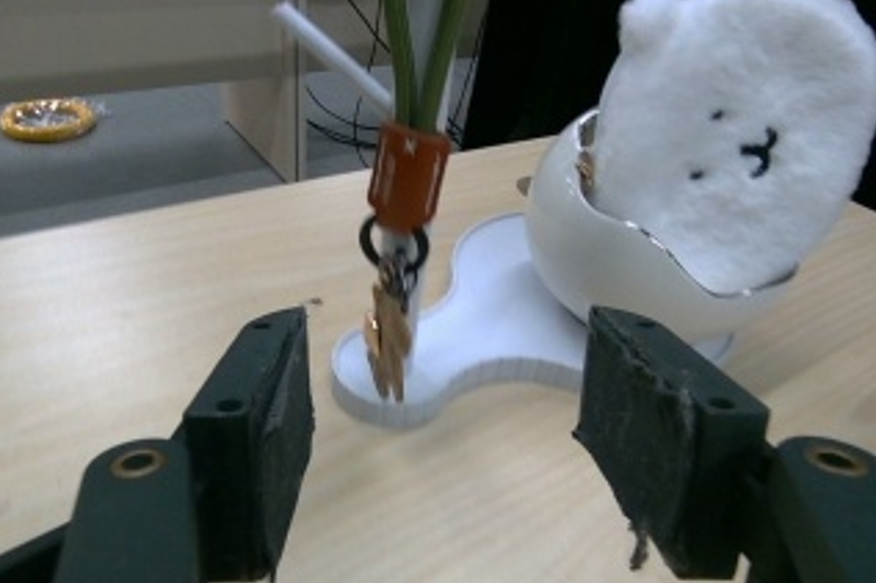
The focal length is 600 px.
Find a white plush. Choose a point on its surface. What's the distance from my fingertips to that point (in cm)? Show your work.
Where the fingertips would meet: pixel (455, 343), depth ~ 11.2 cm
White plush: pixel (744, 95), depth ~ 26.1 cm
Ahead = object depth - fingertip depth = 26.1 - 11.2 = 14.9 cm
Right of the fingertips ~ 14.2 cm
Down from the fingertips ~ -10.0 cm
Straight-line distance = sqrt(ahead**2 + right**2 + down**2) = sqrt(14.9**2 + 14.2**2 + (-10.0)**2) = 22.9 cm
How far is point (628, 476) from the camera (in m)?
0.09
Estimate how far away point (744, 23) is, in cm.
24.9
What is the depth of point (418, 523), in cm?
23.6
